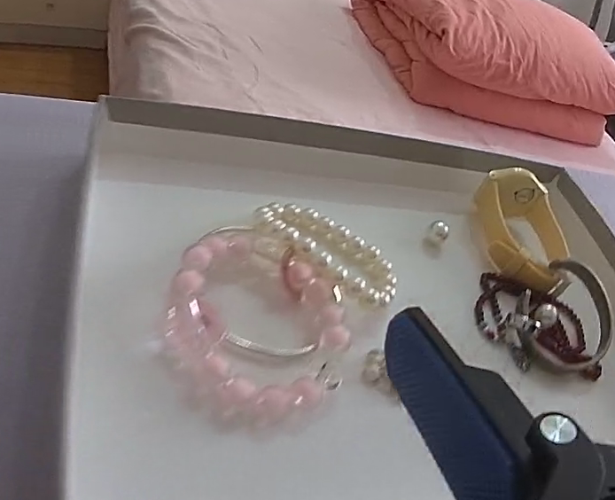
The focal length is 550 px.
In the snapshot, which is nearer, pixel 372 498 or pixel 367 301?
pixel 372 498

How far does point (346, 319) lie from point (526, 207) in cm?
16.5

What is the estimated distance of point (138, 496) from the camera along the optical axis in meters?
0.159

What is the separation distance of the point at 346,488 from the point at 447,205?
0.647 feet

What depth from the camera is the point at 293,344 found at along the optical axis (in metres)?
0.226

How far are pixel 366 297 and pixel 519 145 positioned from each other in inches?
42.79

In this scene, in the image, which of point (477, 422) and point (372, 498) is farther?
point (372, 498)

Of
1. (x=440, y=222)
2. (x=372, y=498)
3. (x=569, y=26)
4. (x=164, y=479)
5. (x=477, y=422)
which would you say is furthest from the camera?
(x=569, y=26)

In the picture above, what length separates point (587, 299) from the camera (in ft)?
1.063

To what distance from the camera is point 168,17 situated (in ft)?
3.587

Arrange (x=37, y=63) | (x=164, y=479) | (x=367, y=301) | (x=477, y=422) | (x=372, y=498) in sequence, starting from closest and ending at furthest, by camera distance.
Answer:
(x=477, y=422) < (x=164, y=479) < (x=372, y=498) < (x=367, y=301) < (x=37, y=63)

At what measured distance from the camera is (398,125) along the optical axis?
1063 millimetres

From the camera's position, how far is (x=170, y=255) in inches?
9.24

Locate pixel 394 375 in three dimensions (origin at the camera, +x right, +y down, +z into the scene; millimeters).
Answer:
(20, 27, 117)

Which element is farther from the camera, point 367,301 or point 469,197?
point 469,197

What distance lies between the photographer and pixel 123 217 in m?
0.239

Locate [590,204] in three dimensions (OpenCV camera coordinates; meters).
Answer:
(0.202, -0.023, 0.347)

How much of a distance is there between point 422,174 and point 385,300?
0.342ft

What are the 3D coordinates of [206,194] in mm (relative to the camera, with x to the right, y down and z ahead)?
(-51, -28, 269)

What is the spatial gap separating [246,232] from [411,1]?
3.696 feet

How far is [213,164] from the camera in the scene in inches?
11.02

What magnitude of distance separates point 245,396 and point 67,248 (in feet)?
0.330

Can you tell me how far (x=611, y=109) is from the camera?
1267 millimetres
